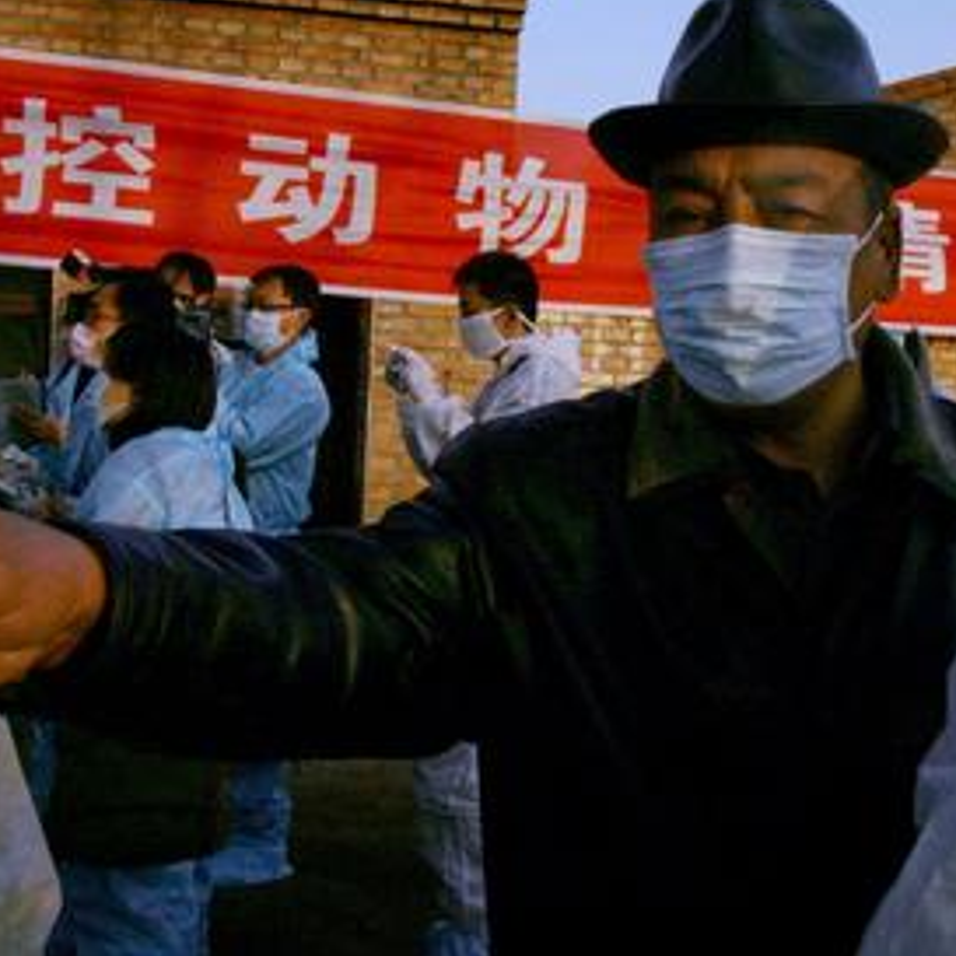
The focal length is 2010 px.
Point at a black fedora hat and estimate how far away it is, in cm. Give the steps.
Location: (772, 89)
Edge pixels: (590, 124), (940, 124)
Span in the image = 940 - 590 = 350 px
Actual span ≈ 26.0 cm
Depth = focal length * actual span / span in the image = 2010 * 26.0 / 350 = 149.3 cm
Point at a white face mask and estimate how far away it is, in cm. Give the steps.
Location: (754, 309)
Edge pixels: (656, 313), (870, 313)
Span in the image = 870 - 656 = 214 px
Actual span ≈ 15.8 cm
Depth = focal length * actual span / span in the image = 2010 * 15.8 / 214 = 148.4 cm
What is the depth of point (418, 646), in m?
1.412
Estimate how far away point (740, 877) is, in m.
1.359
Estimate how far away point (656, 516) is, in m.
1.429
